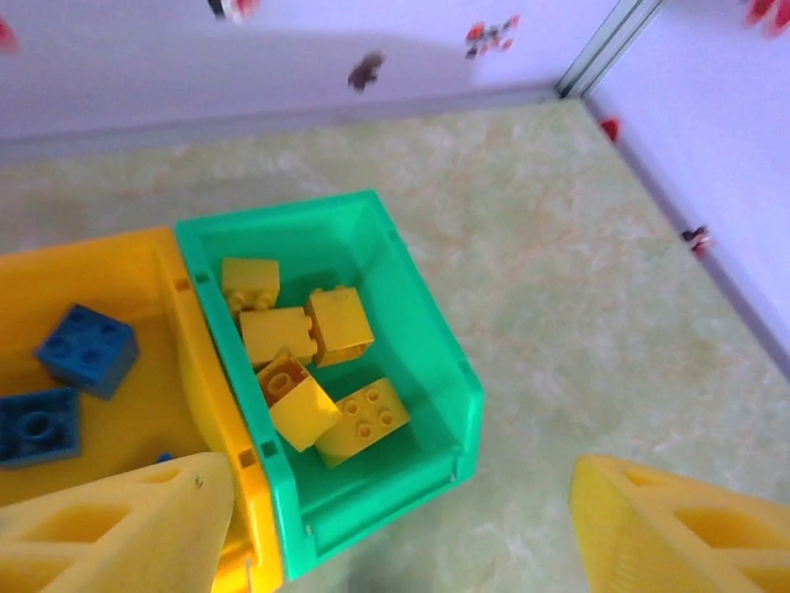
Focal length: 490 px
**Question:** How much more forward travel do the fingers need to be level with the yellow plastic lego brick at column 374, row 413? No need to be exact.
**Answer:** approx. 6 in

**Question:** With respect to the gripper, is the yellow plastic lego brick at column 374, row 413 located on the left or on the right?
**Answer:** left

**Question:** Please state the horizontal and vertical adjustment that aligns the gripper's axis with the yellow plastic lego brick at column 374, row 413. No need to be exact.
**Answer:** left by 1 in; down by 5 in

